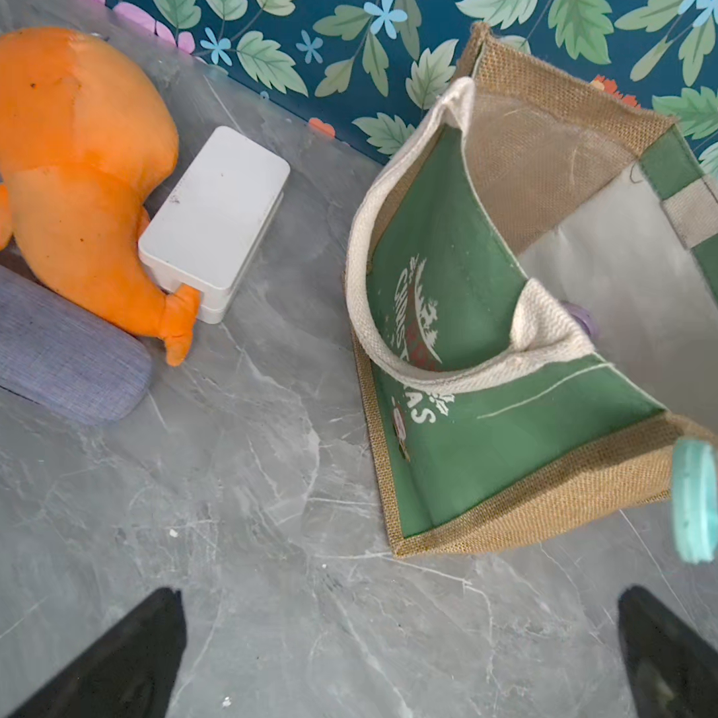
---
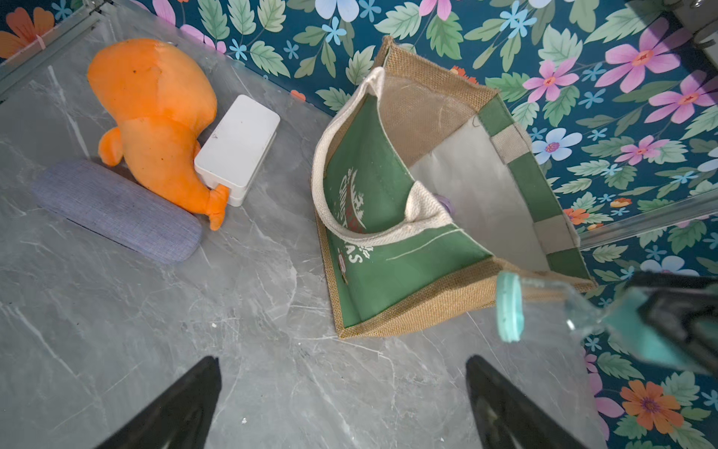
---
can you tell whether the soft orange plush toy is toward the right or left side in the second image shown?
Left

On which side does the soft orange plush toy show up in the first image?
Left

